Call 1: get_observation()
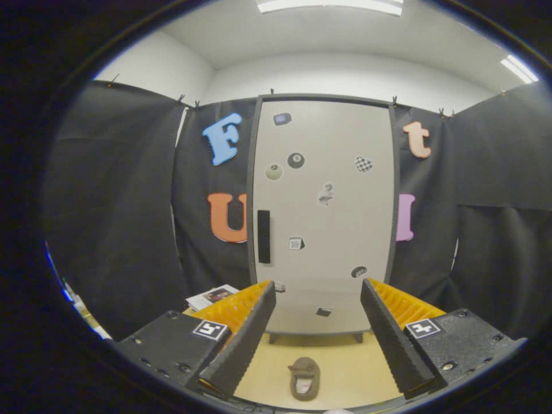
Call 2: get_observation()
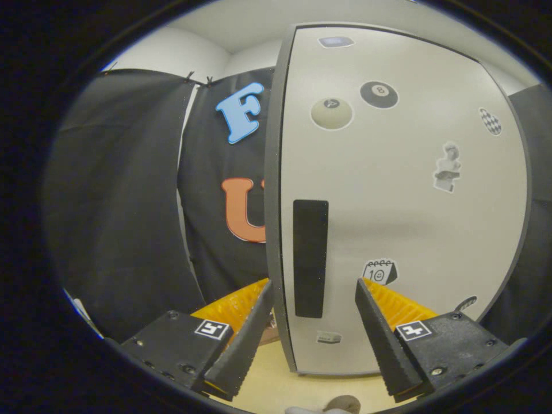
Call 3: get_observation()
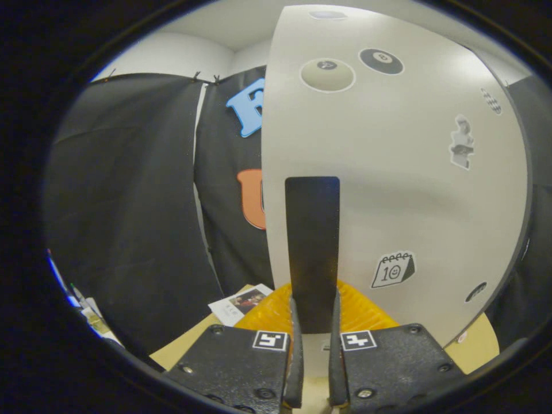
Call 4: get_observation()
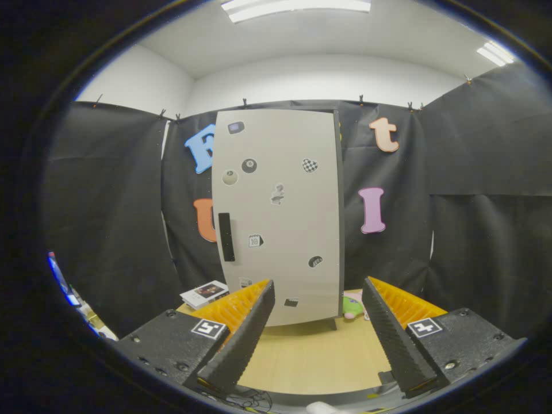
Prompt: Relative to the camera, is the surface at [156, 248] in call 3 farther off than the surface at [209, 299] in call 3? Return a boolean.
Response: False

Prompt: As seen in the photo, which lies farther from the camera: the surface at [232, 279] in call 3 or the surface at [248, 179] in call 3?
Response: The more distant is the surface at [232, 279] in call 3.

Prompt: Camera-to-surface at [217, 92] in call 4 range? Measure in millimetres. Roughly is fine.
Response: The depth is 1457 millimeters.

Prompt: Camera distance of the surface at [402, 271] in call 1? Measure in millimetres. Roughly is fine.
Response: Estimated at 981 millimeters.

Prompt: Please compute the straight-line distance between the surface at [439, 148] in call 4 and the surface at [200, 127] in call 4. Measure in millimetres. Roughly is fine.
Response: Roughly 1755 millimeters in a straight line.

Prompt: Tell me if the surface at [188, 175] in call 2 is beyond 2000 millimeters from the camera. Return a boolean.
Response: False

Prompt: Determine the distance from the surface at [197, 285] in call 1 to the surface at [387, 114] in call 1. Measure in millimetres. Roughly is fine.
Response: Around 1613 millimeters, point to point.

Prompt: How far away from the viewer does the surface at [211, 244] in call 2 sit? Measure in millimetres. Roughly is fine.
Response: Maybe 966 millimeters.

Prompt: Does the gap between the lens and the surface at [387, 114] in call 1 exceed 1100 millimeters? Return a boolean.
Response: False

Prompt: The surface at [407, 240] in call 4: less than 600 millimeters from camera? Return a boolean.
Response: False

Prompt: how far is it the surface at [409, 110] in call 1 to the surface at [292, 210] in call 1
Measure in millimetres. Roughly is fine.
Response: Around 1287 millimeters, point to point.

